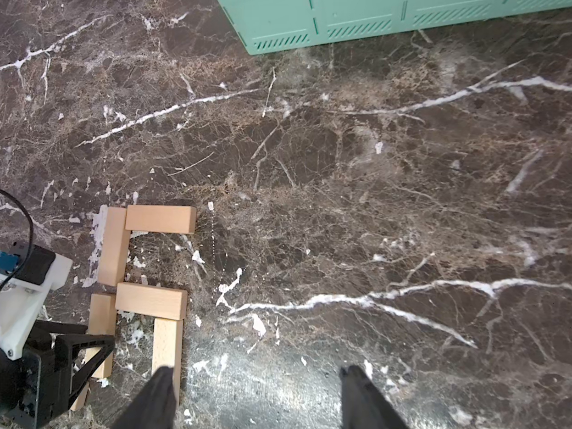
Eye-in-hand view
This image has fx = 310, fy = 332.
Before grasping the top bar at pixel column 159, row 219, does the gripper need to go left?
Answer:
yes
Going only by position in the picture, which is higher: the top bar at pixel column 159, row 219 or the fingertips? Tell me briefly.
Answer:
The top bar at pixel column 159, row 219 is higher in the picture.
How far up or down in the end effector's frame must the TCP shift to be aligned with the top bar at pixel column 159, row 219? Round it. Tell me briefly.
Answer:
You'd move 9 cm down.
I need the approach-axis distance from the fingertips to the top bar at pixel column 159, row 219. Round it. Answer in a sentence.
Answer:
The forward offset of the top bar at pixel column 159, row 219 from the gripper's fingertips along the approach axis is 26 cm.
